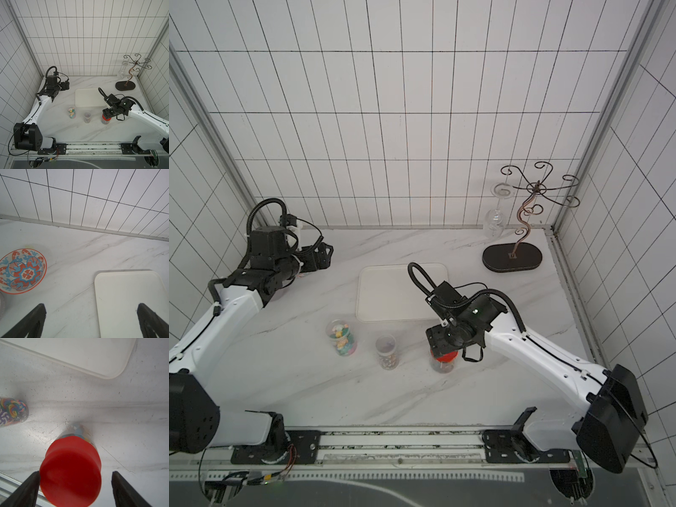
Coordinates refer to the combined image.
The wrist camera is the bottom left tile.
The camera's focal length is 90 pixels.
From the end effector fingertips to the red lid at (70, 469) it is 2 cm.
